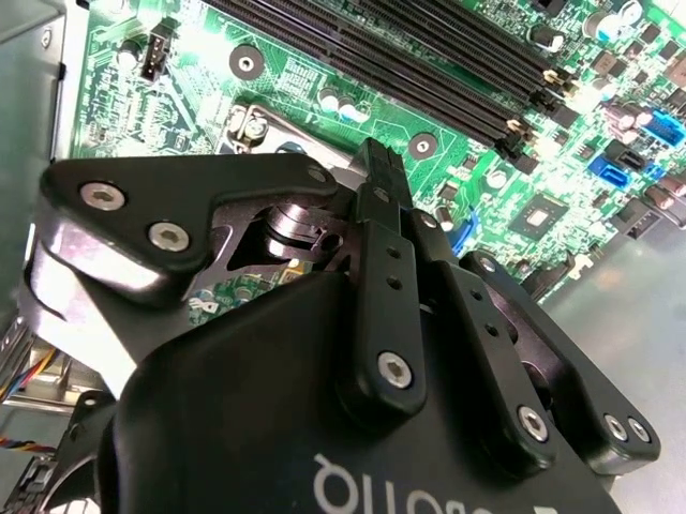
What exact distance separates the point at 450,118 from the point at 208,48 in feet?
0.299

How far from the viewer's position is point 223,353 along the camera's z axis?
6.6cm

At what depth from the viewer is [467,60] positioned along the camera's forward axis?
0.149m

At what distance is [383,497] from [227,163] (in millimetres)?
80

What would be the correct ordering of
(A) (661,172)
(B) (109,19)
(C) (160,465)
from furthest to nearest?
(A) (661,172) > (B) (109,19) > (C) (160,465)

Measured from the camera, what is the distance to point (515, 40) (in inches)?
5.75

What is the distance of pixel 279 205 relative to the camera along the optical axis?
11.1 centimetres

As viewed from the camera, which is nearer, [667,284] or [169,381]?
[169,381]

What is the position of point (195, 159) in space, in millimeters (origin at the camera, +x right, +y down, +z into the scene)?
(-34, -22, 99)

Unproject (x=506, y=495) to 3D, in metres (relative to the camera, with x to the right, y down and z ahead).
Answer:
(0.027, 0.039, 0.069)

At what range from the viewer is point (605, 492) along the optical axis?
8.0cm

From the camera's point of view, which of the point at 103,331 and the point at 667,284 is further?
the point at 667,284

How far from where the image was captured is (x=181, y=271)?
2.87 inches

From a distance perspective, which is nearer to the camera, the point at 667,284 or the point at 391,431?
the point at 391,431

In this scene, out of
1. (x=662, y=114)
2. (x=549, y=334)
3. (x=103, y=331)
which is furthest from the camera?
(x=662, y=114)

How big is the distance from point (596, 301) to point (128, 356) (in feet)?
0.803

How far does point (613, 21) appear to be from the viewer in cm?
14.4

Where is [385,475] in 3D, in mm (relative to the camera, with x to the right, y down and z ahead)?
(7, 32, 62)

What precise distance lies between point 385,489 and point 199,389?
30 mm

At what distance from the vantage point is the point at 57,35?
141mm

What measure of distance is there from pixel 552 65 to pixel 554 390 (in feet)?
0.376

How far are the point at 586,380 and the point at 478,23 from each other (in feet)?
0.382

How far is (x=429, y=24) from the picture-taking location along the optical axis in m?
0.141
